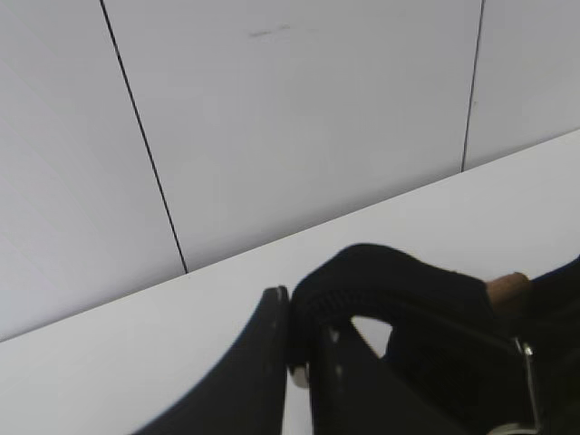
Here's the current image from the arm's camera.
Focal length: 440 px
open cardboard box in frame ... false
the spot at column 217, row 160 camera distance ... 48.0 centimeters
pixel of the white panelled wall ... column 272, row 109
depth at the spot at column 412, row 25 ... 48.9 centimeters
